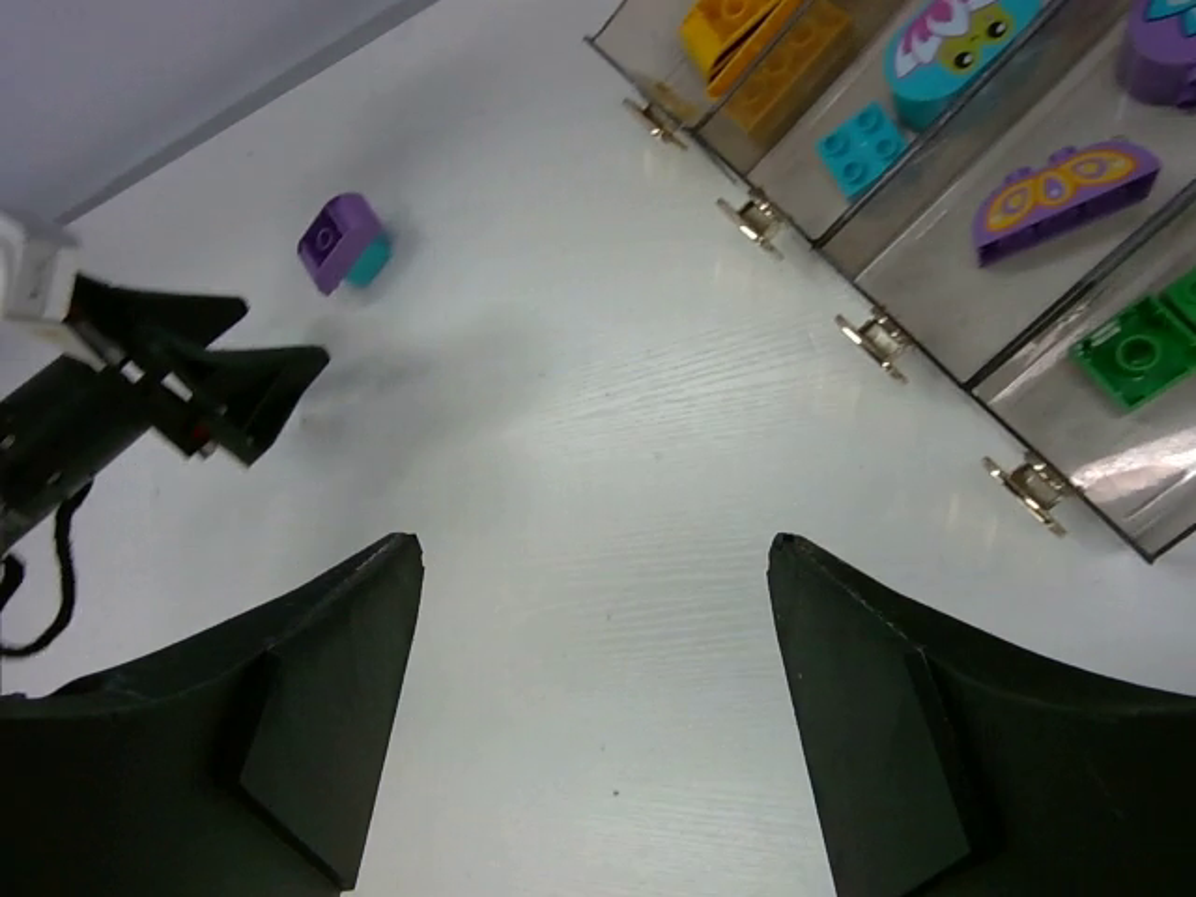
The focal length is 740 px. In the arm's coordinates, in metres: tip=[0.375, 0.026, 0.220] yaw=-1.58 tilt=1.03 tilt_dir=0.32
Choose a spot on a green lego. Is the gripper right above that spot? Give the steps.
Green lego: pixel (1140, 354)
Where the gripper would land: (830, 526)
Error right in the picture ≈ 0.119 m
Error up in the picture ≈ 0.063 m
Picture right, in the arm's axes = (cos(yaw), sin(yaw)) = (cos(-1.58), sin(-1.58)) = (-0.009, -1.000)
Picture up, in the arm's axes = (-sin(yaw), cos(yaw)) = (1.000, -0.009)
Move = error right × picture right + error up × picture up = 0.119 × (-0.009, -1.000) + 0.063 × (1.000, -0.009) = (0.062, -0.120) m
Goal = tip + move = (0.375, 0.026) + (0.062, -0.120) = (0.437, -0.094) m
Distance to move = √(0.062² + (-0.120)²) = 0.135 m
Lined up (within 0.02 m)? 0.135 ≥ 0.02, so no
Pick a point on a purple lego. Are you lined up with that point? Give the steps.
Purple lego: pixel (1086, 185)
Where the gripper would land: (830, 526)
Error right in the picture ≈ 0.106 m
Error up in the picture ≈ 0.125 m
Picture right, in the arm's axes = (cos(yaw), sin(yaw)) = (cos(-1.58), sin(-1.58)) = (-0.009, -1.000)
Picture up, in the arm's axes = (-sin(yaw), cos(yaw)) = (1.000, -0.009)
Move = error right × picture right + error up × picture up = 0.106 × (-0.009, -1.000) + 0.125 × (1.000, -0.009) = (0.124, -0.107) m
Goal = tip + move = (0.375, 0.026) + (0.124, -0.107) = (0.499, -0.081) m
Distance to move = √(0.124² + (-0.107)²) = 0.164 m
Lined up (within 0.02 m)? 0.164 ≥ 0.02, so no
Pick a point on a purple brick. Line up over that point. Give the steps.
Purple brick: pixel (346, 225)
Where the gripper would land: (830, 526)
Error right in the picture ≈ -0.278 m
Error up in the picture ≈ 0.187 m
Picture right, in the arm's axes = (cos(yaw), sin(yaw)) = (cos(-1.58), sin(-1.58)) = (-0.009, -1.000)
Picture up, in the arm's axes = (-sin(yaw), cos(yaw)) = (1.000, -0.009)
Move = error right × picture right + error up × picture up = -0.278 × (-0.009, -1.000) + 0.187 × (1.000, -0.009) = (0.190, 0.276) m
Goal = tip + move = (0.375, 0.026) + (0.190, 0.276) = (0.565, 0.302) m
Distance to move = √(0.190² + 0.276²) = 0.335 m
Lined up already (within 0.02 m)? 0.335 ≥ 0.02, so no
